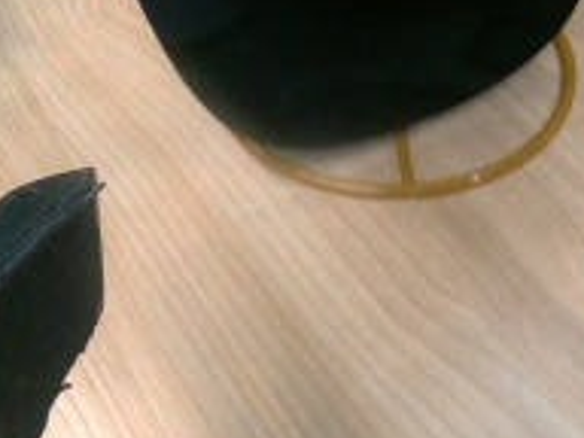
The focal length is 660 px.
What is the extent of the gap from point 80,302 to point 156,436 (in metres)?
0.128

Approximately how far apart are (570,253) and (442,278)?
0.046 metres

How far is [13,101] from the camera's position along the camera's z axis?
29.5 cm

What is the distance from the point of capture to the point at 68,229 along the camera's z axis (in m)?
0.082

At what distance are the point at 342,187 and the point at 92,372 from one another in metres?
0.109

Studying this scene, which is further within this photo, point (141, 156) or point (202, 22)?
point (141, 156)

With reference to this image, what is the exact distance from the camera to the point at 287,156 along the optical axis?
0.263m

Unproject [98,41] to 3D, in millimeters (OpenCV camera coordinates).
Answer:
(-93, -86, 315)

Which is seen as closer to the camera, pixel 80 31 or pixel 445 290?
pixel 445 290

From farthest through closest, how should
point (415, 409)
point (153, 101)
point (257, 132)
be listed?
point (153, 101) → point (257, 132) → point (415, 409)

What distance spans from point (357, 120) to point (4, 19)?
203mm

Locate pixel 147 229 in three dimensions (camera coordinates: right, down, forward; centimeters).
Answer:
(-5.4, 0.4, 24.8)

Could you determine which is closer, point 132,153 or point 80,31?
point 132,153

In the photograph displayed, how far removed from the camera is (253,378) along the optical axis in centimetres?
21.2

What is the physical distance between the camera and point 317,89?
23.0 cm

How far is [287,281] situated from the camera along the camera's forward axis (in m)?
0.231

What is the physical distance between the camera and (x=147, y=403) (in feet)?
0.688

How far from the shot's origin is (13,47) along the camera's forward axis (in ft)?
1.044

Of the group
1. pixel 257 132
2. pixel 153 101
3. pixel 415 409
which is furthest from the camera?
pixel 153 101

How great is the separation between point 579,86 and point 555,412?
142 mm

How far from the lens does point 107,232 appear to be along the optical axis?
249mm

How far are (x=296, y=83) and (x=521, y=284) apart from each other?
0.102 metres

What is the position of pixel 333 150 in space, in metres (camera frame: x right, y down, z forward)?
(0.016, -0.028, 0.264)
